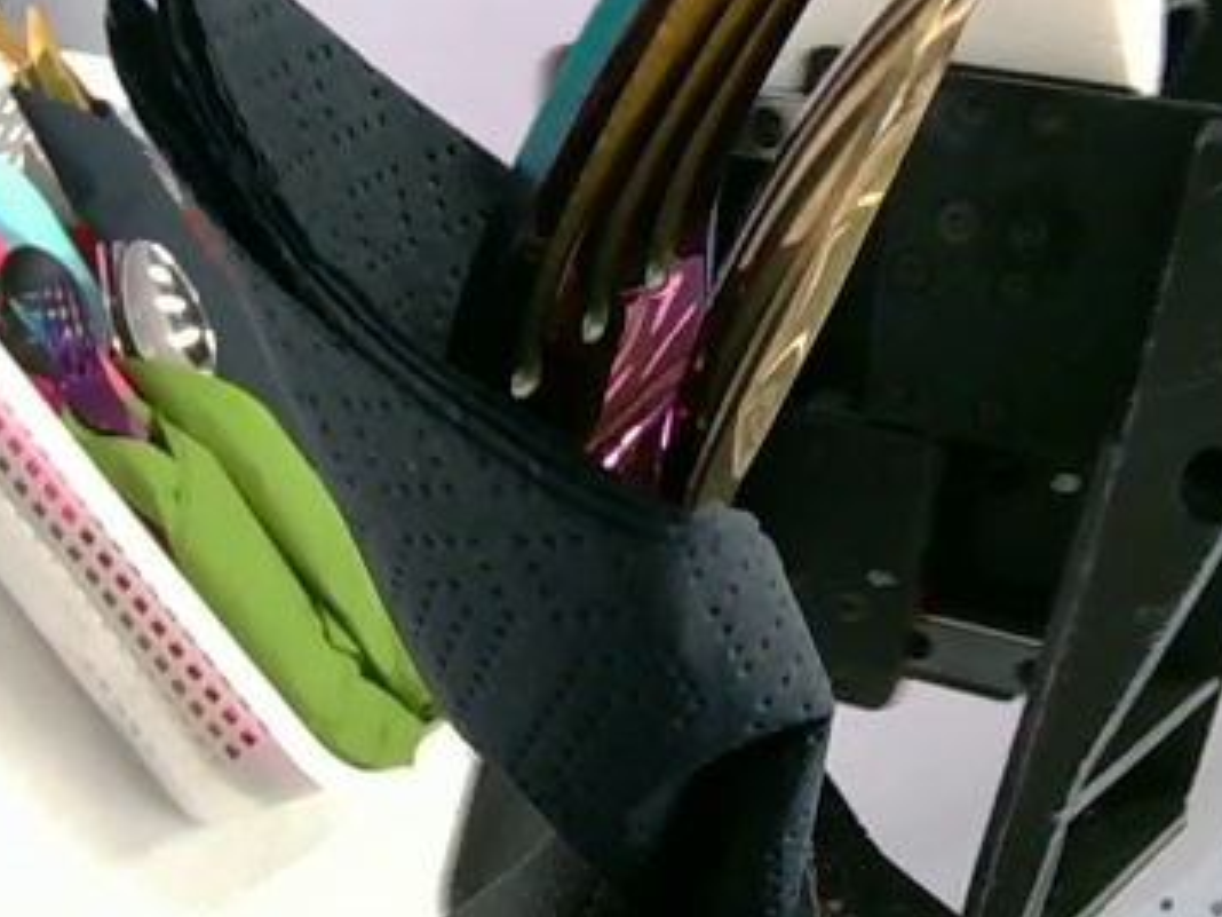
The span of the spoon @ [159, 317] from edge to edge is 4 cm.
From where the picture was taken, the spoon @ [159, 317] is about 54 cm away.
